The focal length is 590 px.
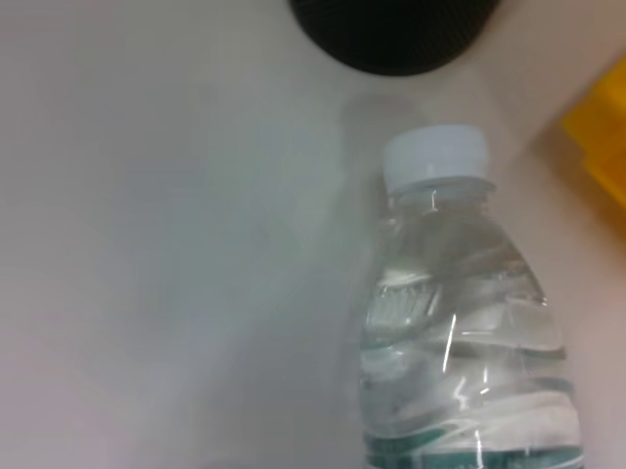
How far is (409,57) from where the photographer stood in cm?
20.7

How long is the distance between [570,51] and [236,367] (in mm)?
170

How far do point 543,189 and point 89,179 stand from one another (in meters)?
0.159

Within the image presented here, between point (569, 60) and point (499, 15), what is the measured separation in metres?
0.031

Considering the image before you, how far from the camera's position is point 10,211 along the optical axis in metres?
0.198

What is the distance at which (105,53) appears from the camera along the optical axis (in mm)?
210

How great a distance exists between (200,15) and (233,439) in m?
0.148

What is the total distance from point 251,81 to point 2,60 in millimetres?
86

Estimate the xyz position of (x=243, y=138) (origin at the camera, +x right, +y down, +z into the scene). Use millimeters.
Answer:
(-27, -35, 209)

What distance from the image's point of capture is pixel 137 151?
0.205m

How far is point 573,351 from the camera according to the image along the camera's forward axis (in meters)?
0.206

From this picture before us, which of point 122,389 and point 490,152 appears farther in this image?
point 490,152

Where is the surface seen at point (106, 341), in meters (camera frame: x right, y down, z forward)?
(-0.069, 0.034, 0.193)

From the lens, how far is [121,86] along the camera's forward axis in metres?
0.208

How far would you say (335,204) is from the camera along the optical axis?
0.208m

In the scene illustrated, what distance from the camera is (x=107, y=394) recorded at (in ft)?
0.626

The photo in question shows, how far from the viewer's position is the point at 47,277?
0.195 metres

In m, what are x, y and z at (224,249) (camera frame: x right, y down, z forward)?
(-0.032, 0.005, 0.202)

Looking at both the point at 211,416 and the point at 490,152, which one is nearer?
the point at 211,416

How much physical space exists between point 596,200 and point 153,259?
158 millimetres
